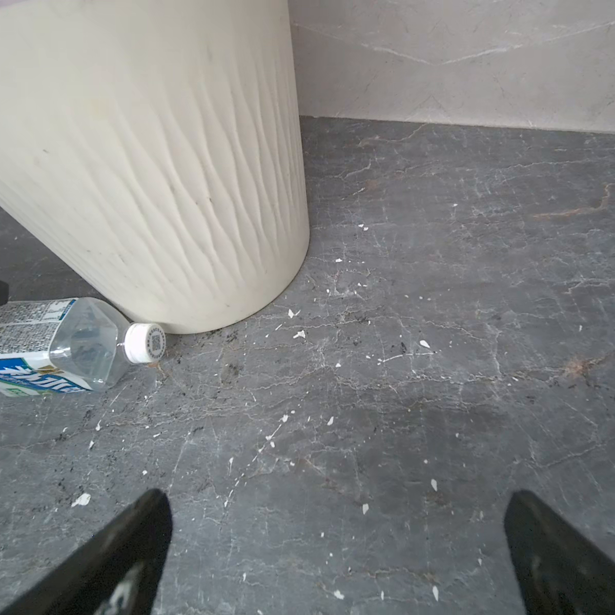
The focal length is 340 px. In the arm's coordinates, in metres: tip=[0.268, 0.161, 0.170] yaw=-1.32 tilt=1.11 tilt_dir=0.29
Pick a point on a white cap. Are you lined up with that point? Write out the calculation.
White cap: at (144, 336)
Where the gripper would land if lowered straight down: (355, 546)
Gap right in the picture ≈ -0.159 m
Gap up in the picture ≈ 0.129 m
Picture right, in the arm's axes = (cos(yaw), sin(yaw)) = (cos(-1.32), sin(-1.32)) = (0.248, -0.969)
Picture up, in the arm's axes = (-sin(yaw), cos(yaw)) = (0.969, 0.248)
Move = gap right × picture right + gap up × picture up = -0.159 × (0.248, -0.969) + 0.129 × (0.969, 0.248) = (0.086, 0.186) m
Goal = tip + move = (0.268, 0.161) + (0.086, 0.186) = (0.354, 0.347) m
Length of the move = √(0.086² + 0.186²) = 0.205 m
Lined up (within 0.02 m)? 0.205 ≥ 0.02, so no
